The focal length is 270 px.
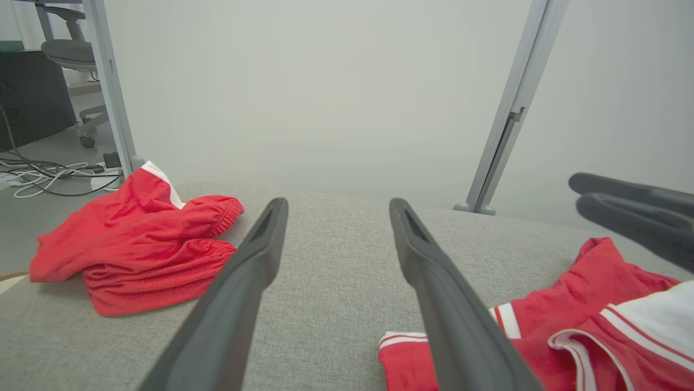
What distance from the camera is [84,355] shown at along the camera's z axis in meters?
0.178

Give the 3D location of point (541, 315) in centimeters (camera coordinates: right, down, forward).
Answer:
(16.3, 10.5, 21.6)

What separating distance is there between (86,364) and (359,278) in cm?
21.7

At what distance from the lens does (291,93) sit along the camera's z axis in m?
0.637

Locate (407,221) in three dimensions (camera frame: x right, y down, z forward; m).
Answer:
(0.021, 0.011, 0.091)

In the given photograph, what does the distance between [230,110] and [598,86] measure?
0.849 m

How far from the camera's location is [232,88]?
0.649 m

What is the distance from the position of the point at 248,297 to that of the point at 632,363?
0.867ft

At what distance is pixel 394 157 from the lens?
2.221 ft

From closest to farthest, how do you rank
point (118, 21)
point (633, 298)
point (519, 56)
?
1. point (633, 298)
2. point (519, 56)
3. point (118, 21)

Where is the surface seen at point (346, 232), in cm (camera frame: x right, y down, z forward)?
(0.0, 5.4, 33.4)

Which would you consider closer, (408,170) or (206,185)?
(206,185)

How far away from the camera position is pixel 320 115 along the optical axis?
2.142 feet

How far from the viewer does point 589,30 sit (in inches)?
19.91

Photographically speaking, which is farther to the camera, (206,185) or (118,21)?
(118,21)

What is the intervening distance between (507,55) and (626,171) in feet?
1.381

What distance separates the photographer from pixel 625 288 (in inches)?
9.50

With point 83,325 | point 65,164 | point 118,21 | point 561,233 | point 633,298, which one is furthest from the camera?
point 65,164

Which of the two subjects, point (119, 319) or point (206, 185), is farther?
point (206, 185)

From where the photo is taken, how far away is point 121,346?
0.187 metres

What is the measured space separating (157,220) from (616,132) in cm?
87.5

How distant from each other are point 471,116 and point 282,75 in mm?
452

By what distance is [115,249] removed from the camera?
19.8cm
